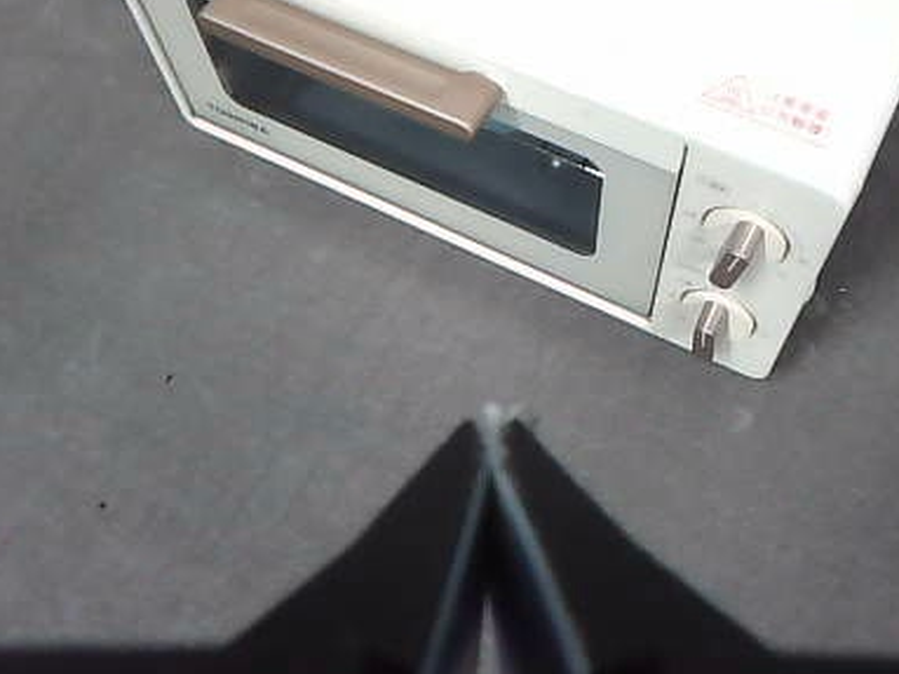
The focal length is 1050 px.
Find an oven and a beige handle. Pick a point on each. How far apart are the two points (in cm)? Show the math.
Oven: pixel (548, 34), depth ≈ 42.2 cm
Beige handle: pixel (350, 64), depth ≈ 43.8 cm
Offset across the image ≈ 8.1 cm
Depth offset = 43.8 − 42.2 = 1.6 cm
Straight-line distance = √(offset across the image² + depth offset²) = √(8.1² + 1.6²) = 8.3 cm
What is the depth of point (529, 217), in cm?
52.1
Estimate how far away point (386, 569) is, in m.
0.090
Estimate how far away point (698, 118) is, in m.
0.400
